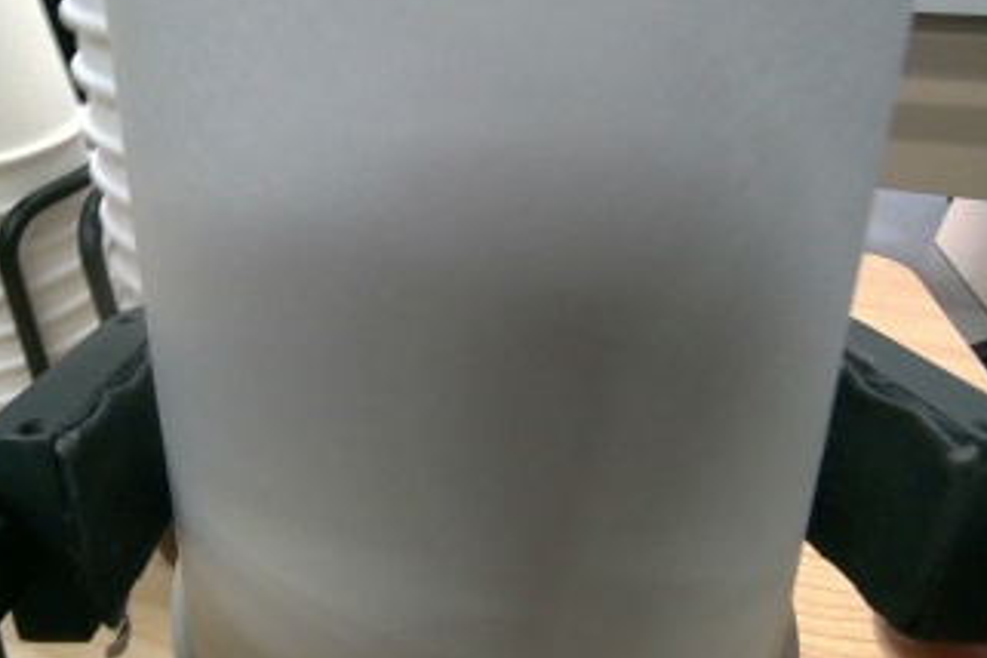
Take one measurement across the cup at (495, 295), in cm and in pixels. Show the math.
Real size ≈ 5.9 cm
Edges: (146, 295), (850, 295)
Apparent size = 850 - 146 = 704 px
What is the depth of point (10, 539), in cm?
6.1
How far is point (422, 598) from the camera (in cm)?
5.2
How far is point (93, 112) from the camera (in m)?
0.163
